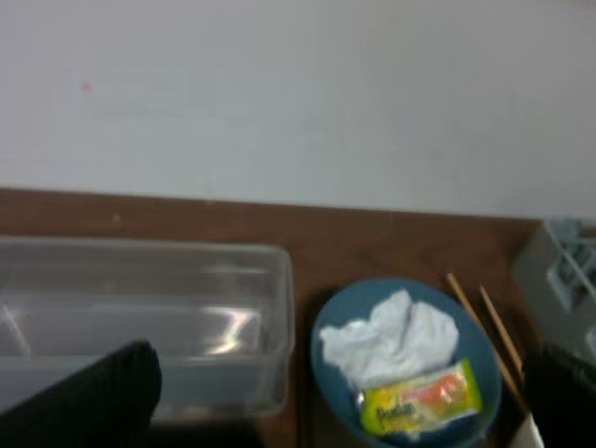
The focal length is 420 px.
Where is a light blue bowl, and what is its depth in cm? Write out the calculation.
Position in the image: (351, 304)
Opposite edges: (312, 362), (495, 362)
Size in pixels = 495 - 312 = 183 px
Real size ≈ 19.7 cm
Depth = focal length × real size / size in pixels = 420 × 19.7 / 183 = 45.2 cm
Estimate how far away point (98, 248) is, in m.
0.417
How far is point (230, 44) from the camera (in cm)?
49.8
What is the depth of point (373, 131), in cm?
59.6
